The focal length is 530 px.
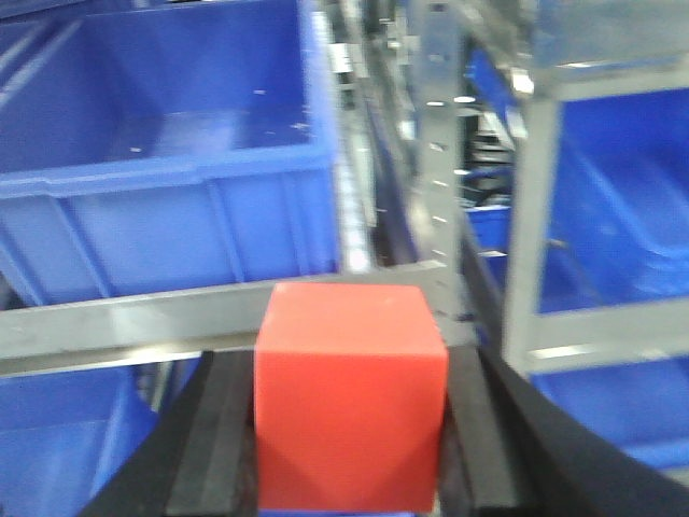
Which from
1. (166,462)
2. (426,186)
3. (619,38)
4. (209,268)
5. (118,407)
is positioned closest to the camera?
(166,462)

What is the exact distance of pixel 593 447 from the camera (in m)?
0.083

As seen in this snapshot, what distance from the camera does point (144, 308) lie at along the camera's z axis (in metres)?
0.571

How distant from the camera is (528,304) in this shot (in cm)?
70.6

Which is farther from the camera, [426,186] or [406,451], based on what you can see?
[426,186]

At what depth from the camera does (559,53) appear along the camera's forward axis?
1.590ft

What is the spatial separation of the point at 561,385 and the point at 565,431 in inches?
38.68

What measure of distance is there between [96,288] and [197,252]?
0.396 ft

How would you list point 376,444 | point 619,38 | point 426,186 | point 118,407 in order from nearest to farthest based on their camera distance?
point 376,444, point 619,38, point 426,186, point 118,407

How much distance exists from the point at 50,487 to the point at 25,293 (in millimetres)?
498

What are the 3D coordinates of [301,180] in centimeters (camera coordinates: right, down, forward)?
(-4.1, -5.5, 49.3)

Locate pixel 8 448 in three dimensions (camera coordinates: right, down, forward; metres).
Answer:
(-0.573, 0.355, 0.911)

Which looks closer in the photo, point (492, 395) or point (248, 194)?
point (492, 395)

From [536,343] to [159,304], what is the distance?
50.7 centimetres

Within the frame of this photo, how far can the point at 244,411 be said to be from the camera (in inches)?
3.80

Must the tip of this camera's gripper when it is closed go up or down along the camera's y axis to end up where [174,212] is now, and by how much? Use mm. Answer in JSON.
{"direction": "up", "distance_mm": 55}

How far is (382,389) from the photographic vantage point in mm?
96

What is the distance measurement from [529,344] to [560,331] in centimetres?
4.8

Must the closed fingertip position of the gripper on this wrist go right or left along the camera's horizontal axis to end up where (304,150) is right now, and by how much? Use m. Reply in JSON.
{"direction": "left", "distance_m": 0.037}

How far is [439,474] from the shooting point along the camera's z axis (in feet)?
0.371

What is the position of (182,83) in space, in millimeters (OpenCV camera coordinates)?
(-268, -255, 879)

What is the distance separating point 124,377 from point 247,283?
1.426 feet

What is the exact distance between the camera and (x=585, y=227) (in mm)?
828

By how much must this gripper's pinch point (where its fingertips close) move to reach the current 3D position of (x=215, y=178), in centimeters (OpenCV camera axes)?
(-11.7, -8.5, 35.8)

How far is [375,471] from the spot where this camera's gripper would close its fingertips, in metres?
0.023

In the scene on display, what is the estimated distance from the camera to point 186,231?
0.525m

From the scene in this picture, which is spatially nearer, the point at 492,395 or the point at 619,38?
the point at 492,395
